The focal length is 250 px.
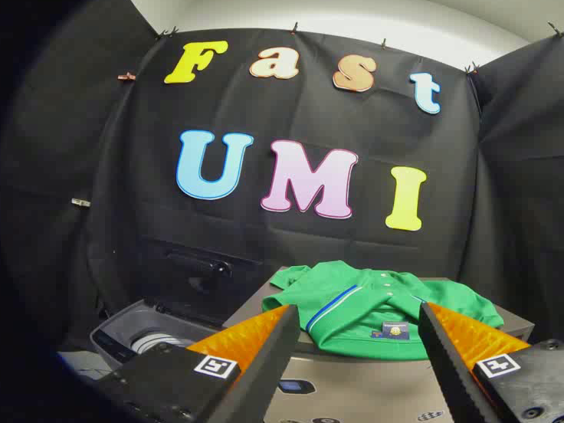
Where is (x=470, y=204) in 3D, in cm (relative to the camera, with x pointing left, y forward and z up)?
(-78.2, 84.2, 3.0)

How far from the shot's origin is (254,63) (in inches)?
39.82

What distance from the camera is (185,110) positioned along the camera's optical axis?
3.344 feet

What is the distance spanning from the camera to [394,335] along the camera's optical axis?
215mm

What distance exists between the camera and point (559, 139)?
1.285 feet

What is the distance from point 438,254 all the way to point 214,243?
0.900m

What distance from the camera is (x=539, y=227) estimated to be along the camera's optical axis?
487 mm

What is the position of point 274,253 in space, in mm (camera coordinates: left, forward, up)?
(33, 943, -179)

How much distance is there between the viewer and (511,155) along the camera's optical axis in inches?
24.80

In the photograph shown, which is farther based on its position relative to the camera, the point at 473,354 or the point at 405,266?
the point at 405,266

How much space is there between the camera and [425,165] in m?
0.909

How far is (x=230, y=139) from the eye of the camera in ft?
3.250

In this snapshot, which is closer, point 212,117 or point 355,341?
point 355,341

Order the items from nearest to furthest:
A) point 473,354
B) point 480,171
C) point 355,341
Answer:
1. point 473,354
2. point 355,341
3. point 480,171

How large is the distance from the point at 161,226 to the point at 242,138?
0.536 metres

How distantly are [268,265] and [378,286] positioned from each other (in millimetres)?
673

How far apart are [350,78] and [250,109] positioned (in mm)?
477
